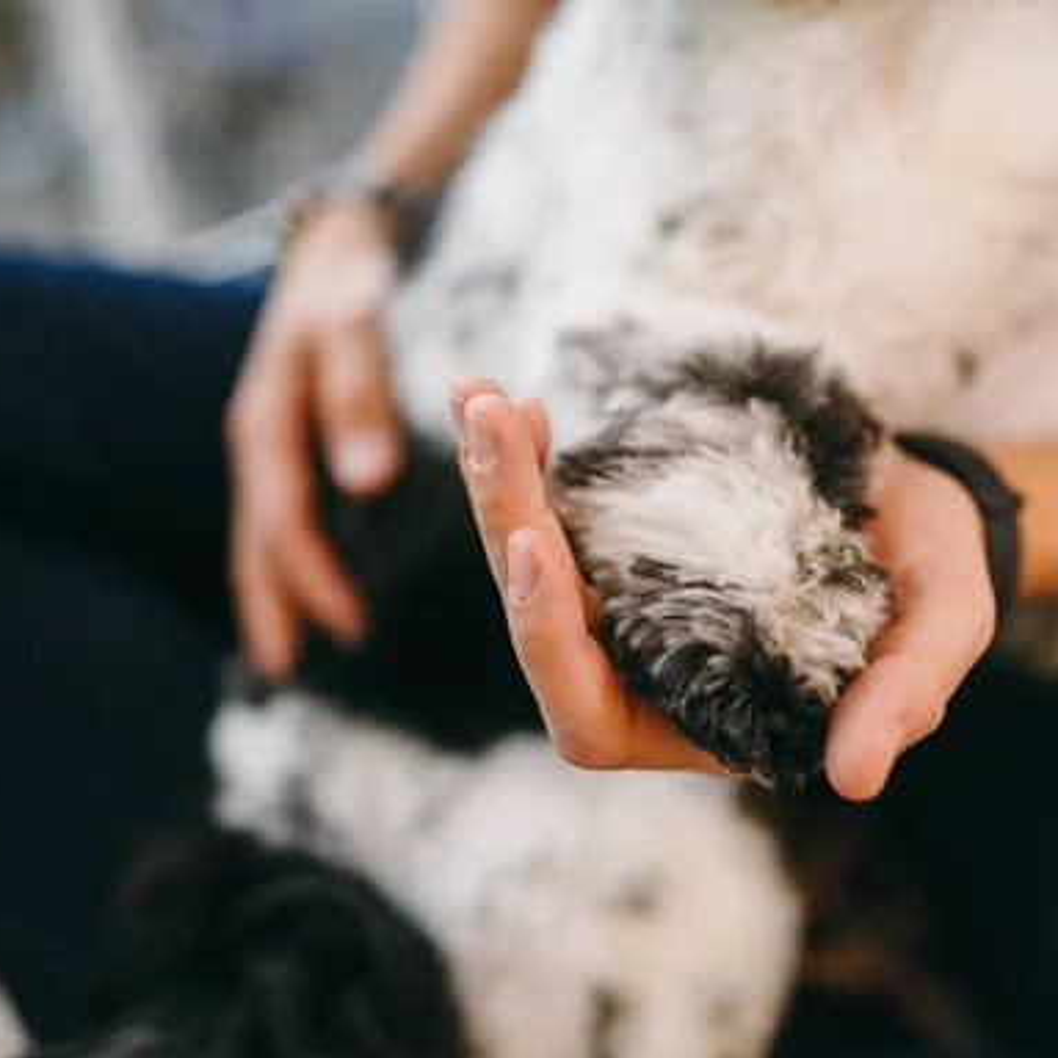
[INFO] sensor-to-black wristwatch at [990, 509] distance: 53.0 centimetres.
